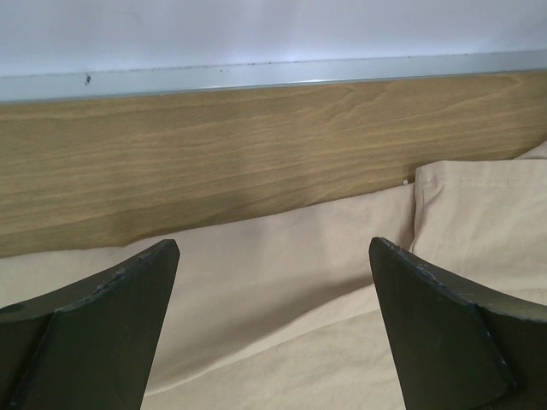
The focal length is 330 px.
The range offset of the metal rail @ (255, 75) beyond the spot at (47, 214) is 6.0 centimetres.
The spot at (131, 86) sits 28.4 centimetres from the camera.
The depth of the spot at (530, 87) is 32.8 centimetres.
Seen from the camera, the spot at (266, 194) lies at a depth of 26.7 centimetres.
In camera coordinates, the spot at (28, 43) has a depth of 24.4 centimetres.
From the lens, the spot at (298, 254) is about 25.8 centimetres away.
